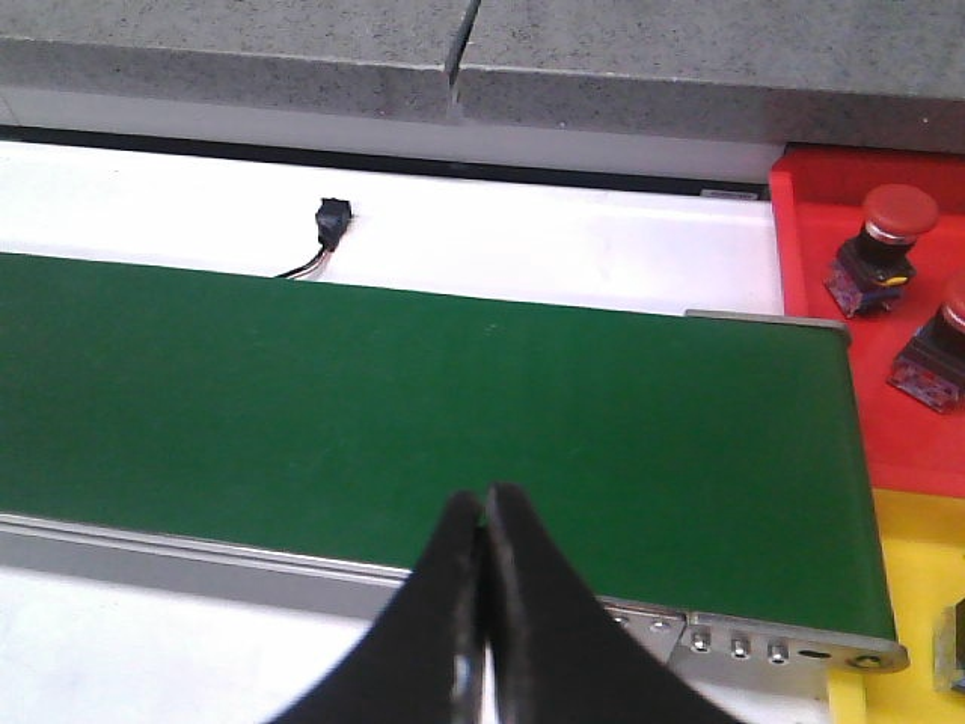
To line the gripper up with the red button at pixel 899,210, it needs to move 0.22 m right.
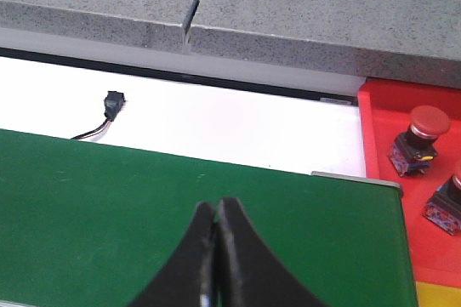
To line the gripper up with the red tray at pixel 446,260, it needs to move 0.21 m right.
